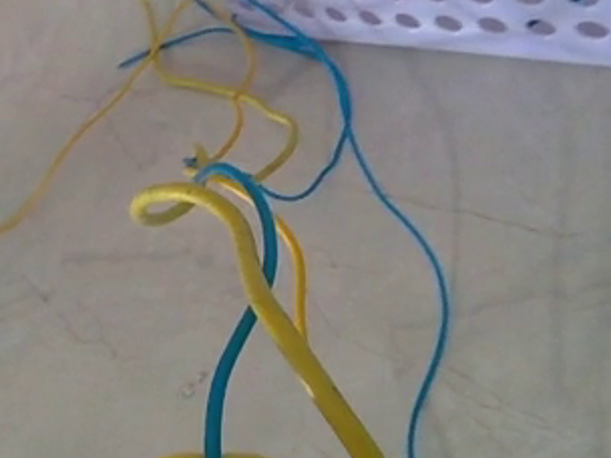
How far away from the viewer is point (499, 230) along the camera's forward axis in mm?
246

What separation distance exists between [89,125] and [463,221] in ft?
0.620

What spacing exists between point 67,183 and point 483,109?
0.184 metres

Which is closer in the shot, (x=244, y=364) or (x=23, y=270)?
(x=244, y=364)

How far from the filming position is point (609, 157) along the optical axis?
0.241 metres

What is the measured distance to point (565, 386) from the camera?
21.7cm

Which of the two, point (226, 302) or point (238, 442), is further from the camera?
point (226, 302)

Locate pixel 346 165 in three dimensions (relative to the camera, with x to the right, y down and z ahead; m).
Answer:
(0.014, -0.022, 0.282)

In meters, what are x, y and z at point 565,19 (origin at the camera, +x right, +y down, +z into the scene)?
(0.074, -0.060, 0.235)

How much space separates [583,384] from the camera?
0.705ft

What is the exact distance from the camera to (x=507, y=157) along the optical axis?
10.07 inches

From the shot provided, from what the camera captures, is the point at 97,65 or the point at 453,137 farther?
the point at 97,65

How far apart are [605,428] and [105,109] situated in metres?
0.249

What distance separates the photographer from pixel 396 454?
22.6 centimetres

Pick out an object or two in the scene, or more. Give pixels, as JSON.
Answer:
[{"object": "yellow cable", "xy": [292, 340]}, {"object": "blue cable", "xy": [232, 360]}]

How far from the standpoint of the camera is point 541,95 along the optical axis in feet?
0.856

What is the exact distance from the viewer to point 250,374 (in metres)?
0.259

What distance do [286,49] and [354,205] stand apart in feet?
0.283
